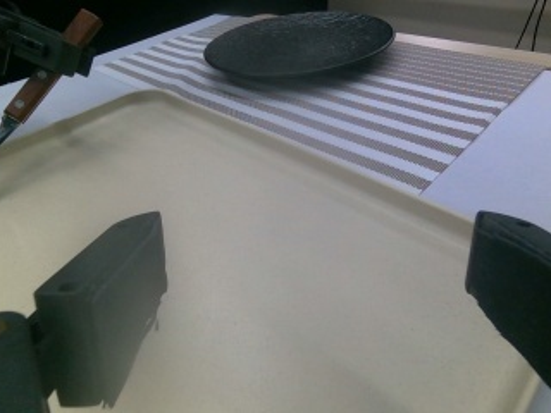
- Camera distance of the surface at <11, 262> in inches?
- 8.6 inches
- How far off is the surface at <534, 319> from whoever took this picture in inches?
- 2.9 inches
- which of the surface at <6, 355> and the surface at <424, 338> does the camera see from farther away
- The surface at <424, 338>
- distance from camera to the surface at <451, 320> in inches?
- 6.1 inches
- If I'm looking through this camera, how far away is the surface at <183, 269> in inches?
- 7.8 inches
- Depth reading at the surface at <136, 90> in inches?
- 16.0 inches
